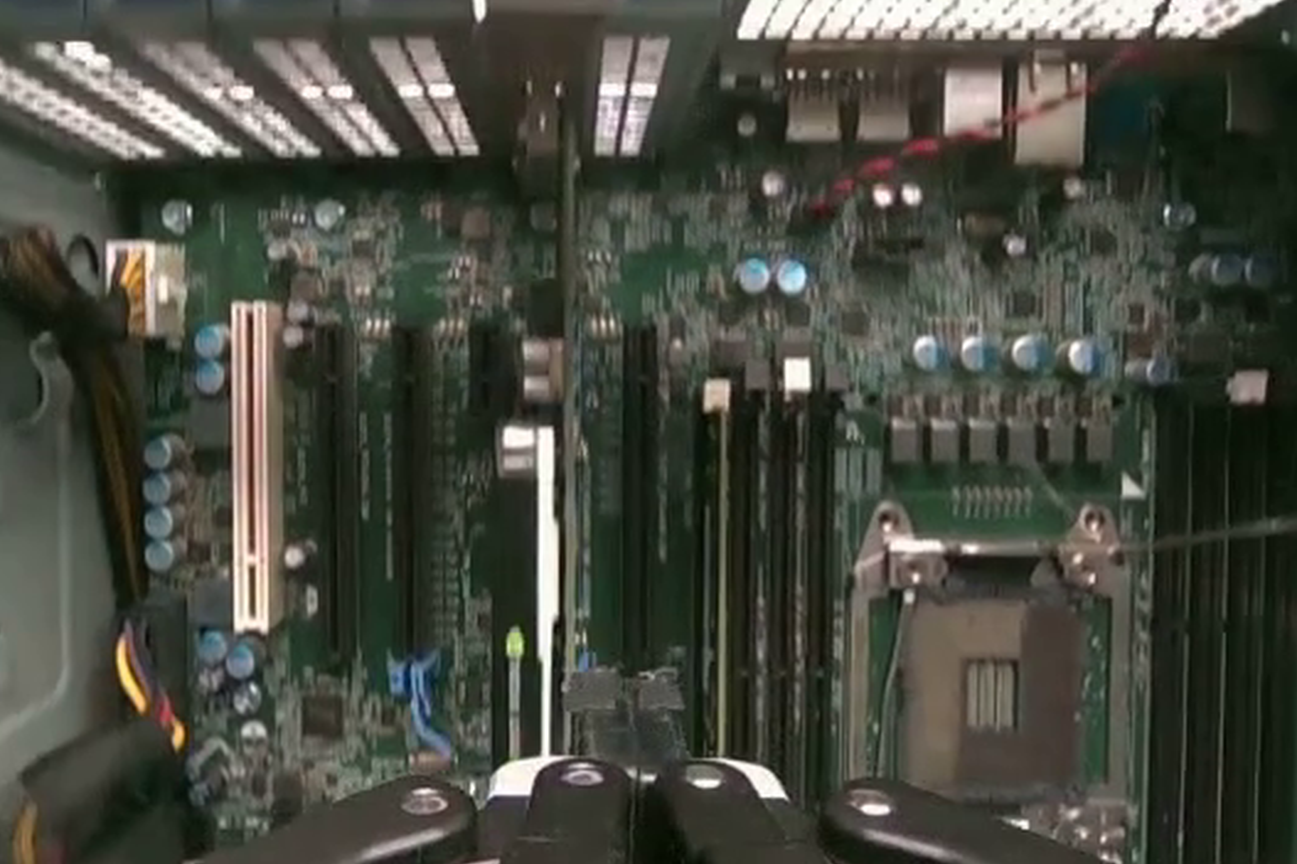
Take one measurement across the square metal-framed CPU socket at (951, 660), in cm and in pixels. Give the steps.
Real span ≈ 7.6 cm
Edge pixels: (851, 659), (1129, 662)
Span in pixels = √((1129 − 851)² + (662 − 659)²) = 278 px
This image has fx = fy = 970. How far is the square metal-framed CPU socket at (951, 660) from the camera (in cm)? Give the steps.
Depth = focal length × real span / span in pixels = 970 × 7.6 / 278 = 26.5 cm
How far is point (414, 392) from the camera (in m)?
0.259
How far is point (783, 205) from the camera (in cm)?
25.9
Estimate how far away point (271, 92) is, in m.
0.196
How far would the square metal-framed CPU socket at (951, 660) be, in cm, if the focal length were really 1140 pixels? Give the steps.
Depth = focal length × real span / span in pixels = 1140 × 7.6 / 278 = 31.2 cm
